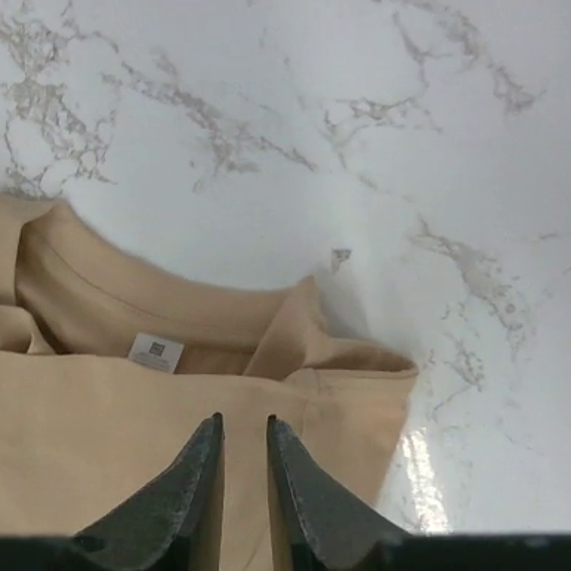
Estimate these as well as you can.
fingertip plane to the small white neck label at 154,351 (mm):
103
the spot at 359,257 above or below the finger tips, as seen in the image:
above
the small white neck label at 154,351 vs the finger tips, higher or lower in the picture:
higher
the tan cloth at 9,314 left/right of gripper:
left
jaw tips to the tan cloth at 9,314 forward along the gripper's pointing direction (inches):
5
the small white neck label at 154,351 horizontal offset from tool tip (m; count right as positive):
-0.04
